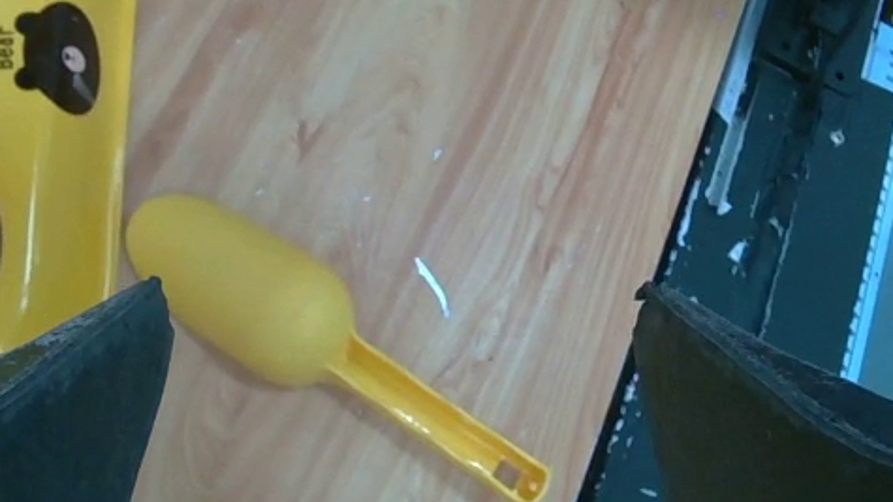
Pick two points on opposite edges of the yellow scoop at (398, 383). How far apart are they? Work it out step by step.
Physical span ≈ 22.9 cm
Opposite edges: (129, 224), (550, 473)
Span in pixels = √((550 − 129)² + (473 − 224)²) = 489 px
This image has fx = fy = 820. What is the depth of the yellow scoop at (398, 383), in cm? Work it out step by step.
Distance = focal length × physical span ÷ span in pixels = 820 × 22.9 ÷ 489 = 38.4 cm
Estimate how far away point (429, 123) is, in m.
0.442
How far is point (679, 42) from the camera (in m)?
0.495
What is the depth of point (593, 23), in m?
0.484
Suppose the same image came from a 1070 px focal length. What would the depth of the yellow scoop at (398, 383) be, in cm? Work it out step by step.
Distance = focal length × physical span ÷ span in pixels = 1070 × 22.9 ÷ 489 = 50.1 cm
